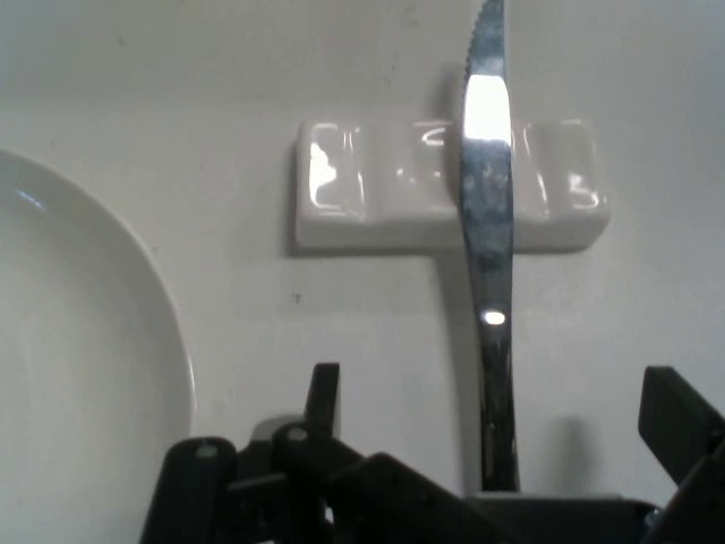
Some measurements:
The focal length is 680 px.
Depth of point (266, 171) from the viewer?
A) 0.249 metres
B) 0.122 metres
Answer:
A) 0.249 metres
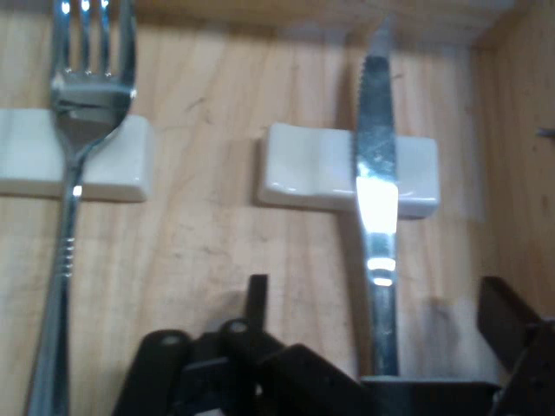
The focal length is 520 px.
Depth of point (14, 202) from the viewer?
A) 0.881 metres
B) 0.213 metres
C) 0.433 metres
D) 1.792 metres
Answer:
B) 0.213 metres
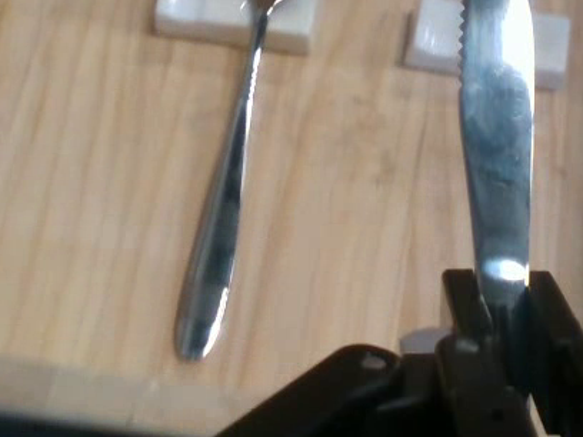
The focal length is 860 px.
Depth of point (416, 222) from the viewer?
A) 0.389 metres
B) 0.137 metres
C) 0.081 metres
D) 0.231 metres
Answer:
A) 0.389 metres
